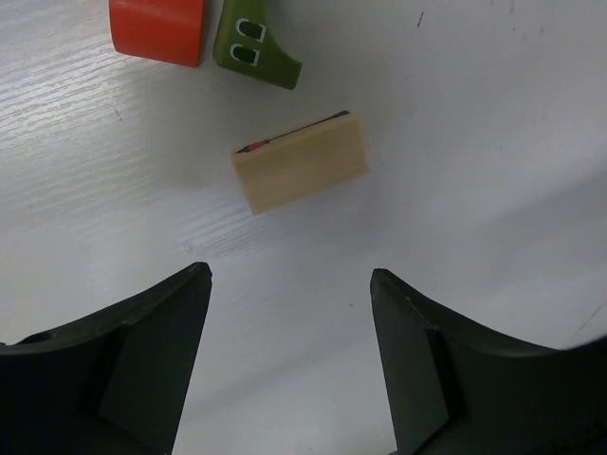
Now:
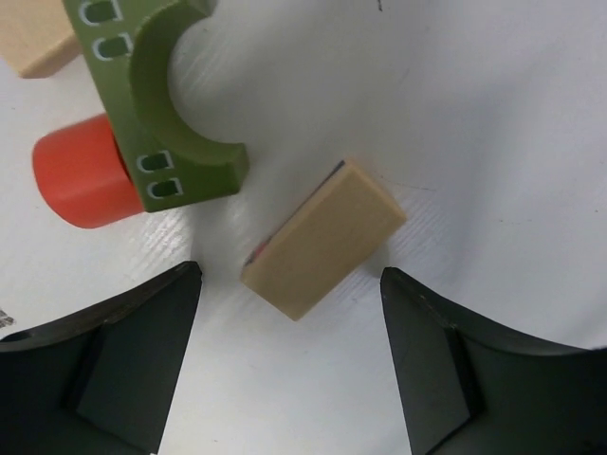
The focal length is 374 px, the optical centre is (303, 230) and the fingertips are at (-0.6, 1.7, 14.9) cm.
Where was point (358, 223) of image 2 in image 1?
[340, 159]
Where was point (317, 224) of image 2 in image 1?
[313, 145]
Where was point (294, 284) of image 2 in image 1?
[271, 184]
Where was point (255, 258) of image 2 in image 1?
[251, 150]
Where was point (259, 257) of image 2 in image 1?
[254, 151]
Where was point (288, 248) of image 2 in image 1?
[283, 154]
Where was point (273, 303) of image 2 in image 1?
[245, 191]
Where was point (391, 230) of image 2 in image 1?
[356, 174]
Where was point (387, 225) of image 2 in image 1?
[356, 169]
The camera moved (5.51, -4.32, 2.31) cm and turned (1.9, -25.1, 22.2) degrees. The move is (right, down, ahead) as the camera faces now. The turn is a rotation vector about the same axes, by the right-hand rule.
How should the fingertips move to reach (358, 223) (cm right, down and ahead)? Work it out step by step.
Same point in image 1: (340, 159)
Lens distortion: small
With the camera's turn undone = (340, 159) rotated by (-1.9, 25.1, -22.2) degrees = (486, 119)
Parallax in x = 486 - 358 = 128 px
Pixels from centre = 486 - 303 = 183 px
Depth = (focal length · move right - pixels from centre · move ahead) / parallax = (374 · 5.51 - 183 · 2.31) / 128 = (2060.74 - 422.73) / 128 = 1638.01 / 128 = 12.8 cm
Right of the camera = (x - centre x) · depth / focal length = (358 - 303) · 12.8 / 374 = 1.9 cm
Down from the camera = (y - centre y) · depth / focal length = (223 - 230) · 12.8 / 374 = -0.2 cm
From the fingertips = (right, down, depth) - fingertips = (1.9, -0.2, 12.8) - (-0.6, 1.7, 14.9) = (2.5, -1.9, -2.1) cm
Between the fingers? no
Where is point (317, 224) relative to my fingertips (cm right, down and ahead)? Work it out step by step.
Same point in image 1: (313, 145)
Lens distortion: small
With the camera's turn undone = (313, 145) rotated by (-1.9, 25.1, -22.2) degrees = (449, 120)
Parallax in x = 449 - 317 = 132 px
Pixels from centre = 449 - 303 = 146 px
Depth = (focal length · move right - pixels from centre · move ahead) / parallax = (374 · 5.51 - 146 · 2.31) / 132 = (2060.74 - 337.26) / 132 = 1723.48 / 132 = 13.1 cm
Right of the camera = (x - centre x) · depth / focal length = (317 - 303) · 13.1 / 374 = 0.5 cm
Down from the camera = (y - centre y) · depth / focal length = (224 - 230) · 13.1 / 374 = -0.2 cm
From the fingertips = (right, down, depth) - fingertips = (0.5, -0.2, 13.1) - (-0.6, 1.7, 14.9) = (1.1, -1.9, -1.8) cm
Between the fingers? no
